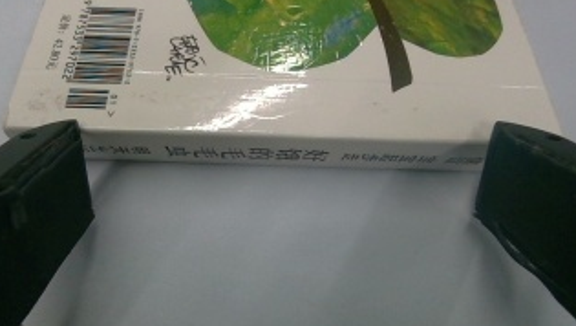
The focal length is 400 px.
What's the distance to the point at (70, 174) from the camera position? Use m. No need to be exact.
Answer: It's roughly 0.07 metres from the lens.
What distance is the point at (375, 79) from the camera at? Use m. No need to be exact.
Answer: Estimated at 0.09 metres.
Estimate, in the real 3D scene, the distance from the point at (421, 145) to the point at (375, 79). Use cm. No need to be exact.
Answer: Approximately 2 centimetres.
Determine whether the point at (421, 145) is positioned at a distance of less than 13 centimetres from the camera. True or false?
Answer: True
